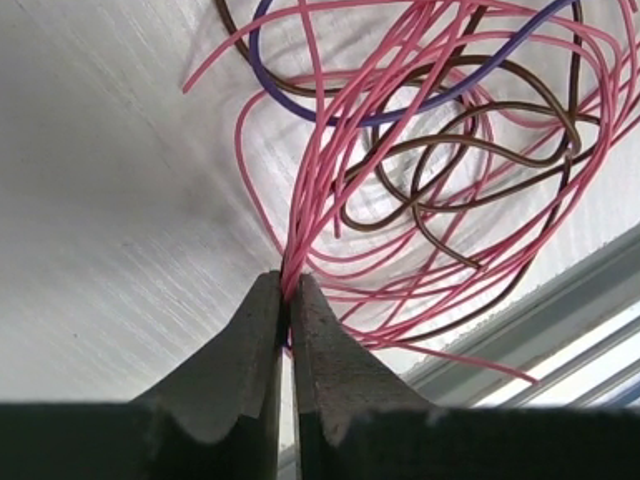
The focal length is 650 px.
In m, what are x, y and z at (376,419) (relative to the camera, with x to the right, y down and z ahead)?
(0.003, 0.009, 0.034)

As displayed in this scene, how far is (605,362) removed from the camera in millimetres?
258

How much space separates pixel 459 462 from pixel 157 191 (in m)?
0.118

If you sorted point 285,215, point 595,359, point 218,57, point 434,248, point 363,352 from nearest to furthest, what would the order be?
point 363,352 → point 218,57 → point 285,215 → point 434,248 → point 595,359

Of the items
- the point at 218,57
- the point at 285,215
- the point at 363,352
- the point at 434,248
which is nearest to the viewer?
the point at 363,352

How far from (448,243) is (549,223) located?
0.102ft

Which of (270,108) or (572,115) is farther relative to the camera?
(572,115)

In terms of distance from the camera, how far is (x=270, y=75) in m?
0.131

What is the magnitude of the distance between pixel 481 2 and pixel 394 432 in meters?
0.114

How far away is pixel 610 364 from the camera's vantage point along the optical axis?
26.0 cm

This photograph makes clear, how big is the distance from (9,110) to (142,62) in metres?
0.026

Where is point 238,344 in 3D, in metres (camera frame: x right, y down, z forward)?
(-0.013, 0.016, 0.101)

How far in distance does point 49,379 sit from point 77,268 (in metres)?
0.037

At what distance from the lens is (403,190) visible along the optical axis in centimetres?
16.4

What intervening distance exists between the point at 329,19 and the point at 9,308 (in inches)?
3.77

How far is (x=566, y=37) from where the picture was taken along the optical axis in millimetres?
157

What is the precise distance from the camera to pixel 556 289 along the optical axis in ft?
0.722

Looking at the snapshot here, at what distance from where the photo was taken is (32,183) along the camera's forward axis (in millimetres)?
129

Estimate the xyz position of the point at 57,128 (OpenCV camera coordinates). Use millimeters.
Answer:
(-52, -22, 124)

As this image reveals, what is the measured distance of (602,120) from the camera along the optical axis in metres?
0.165

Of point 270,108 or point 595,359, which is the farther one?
point 595,359

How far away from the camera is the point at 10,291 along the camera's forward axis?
0.469ft
